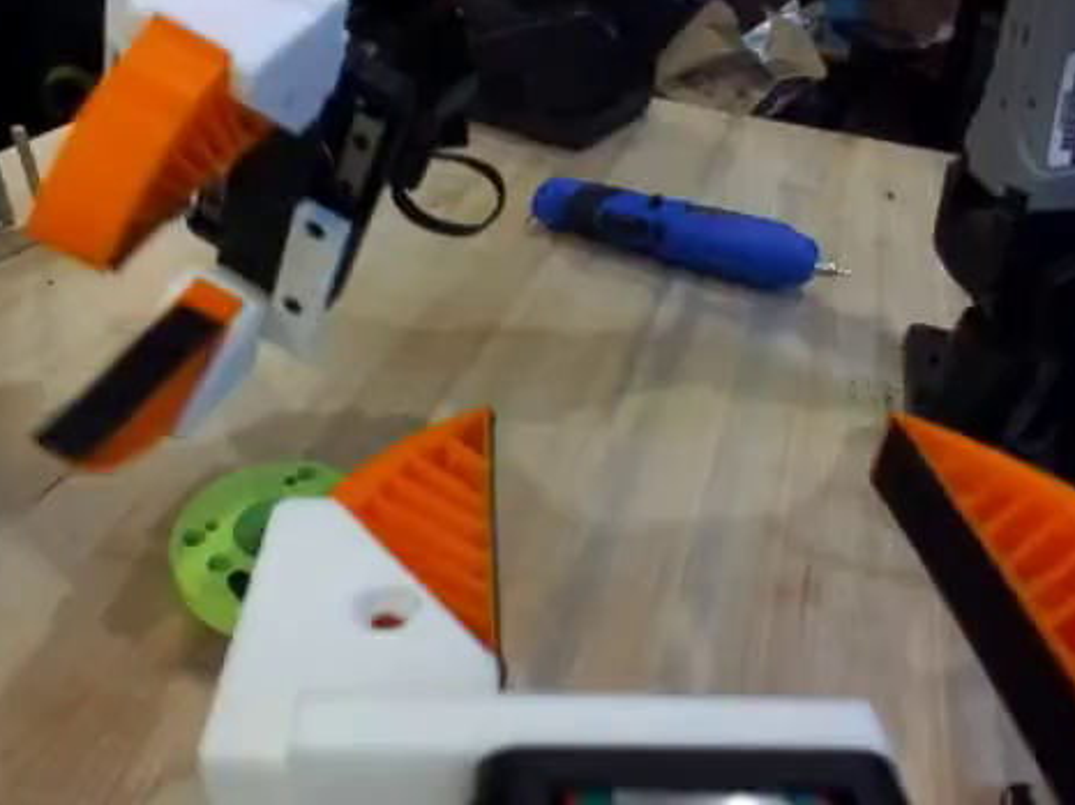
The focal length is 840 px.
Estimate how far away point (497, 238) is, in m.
0.625
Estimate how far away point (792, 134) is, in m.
0.866
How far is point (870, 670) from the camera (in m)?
0.342
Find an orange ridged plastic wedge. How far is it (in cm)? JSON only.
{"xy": [160, 137], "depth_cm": 19.3}
